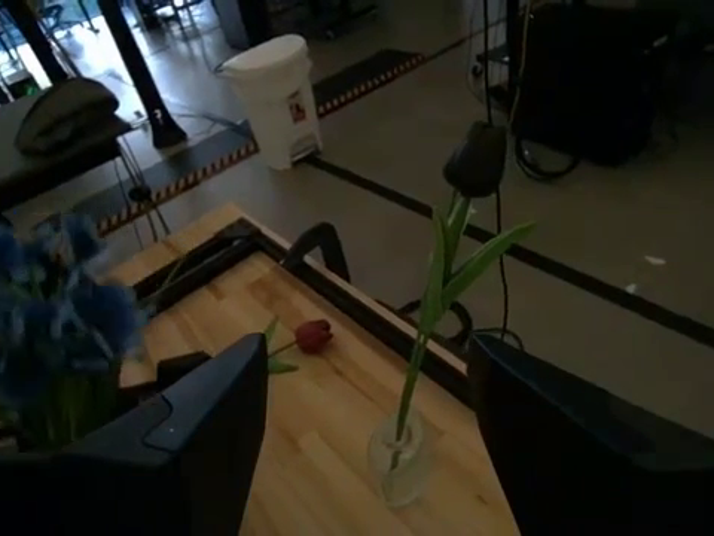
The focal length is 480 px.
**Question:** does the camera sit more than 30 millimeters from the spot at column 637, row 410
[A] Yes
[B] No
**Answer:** [A]

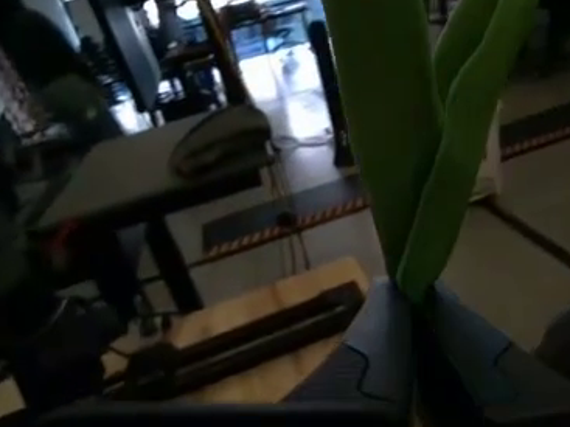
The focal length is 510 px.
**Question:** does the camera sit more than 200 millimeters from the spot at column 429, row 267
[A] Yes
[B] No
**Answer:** [B]

